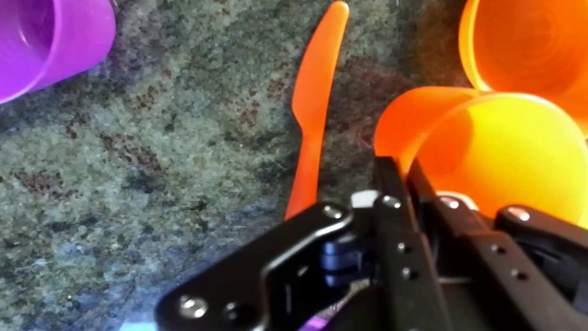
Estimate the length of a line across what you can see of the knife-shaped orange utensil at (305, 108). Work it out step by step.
Actual span ≈ 2.3 cm
Opposite edges: (291, 106), (326, 112)
Apparent span = √((326 - 291)² + (112 - 106)²) = 36 px
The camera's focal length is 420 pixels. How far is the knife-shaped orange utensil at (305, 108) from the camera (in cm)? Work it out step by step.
Distance from the camera = focal length · actual span / apparent span = 420 · 2.3 / 36 = 26.8 cm
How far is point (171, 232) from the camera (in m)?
0.28
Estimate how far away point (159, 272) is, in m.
0.28
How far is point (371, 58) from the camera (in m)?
0.26
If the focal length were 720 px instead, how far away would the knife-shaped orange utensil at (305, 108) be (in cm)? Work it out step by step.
Distance from the camera = focal length · actual span / apparent span = 720 · 2.3 / 36 = 46.0 cm
